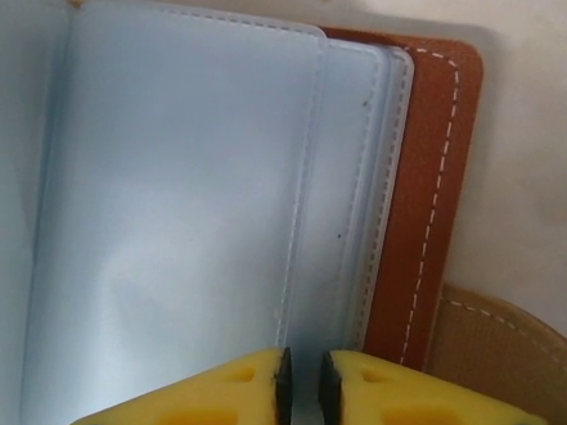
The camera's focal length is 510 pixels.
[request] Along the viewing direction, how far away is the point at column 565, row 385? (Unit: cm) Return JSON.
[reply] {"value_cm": 7.6}
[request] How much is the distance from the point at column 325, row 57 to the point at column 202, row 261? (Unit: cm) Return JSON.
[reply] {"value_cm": 4.3}
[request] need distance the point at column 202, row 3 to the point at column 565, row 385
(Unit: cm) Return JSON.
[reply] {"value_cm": 9.3}
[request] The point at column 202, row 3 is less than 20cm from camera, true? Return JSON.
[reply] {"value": true}
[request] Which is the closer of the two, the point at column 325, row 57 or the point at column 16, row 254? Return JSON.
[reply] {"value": "point at column 325, row 57"}
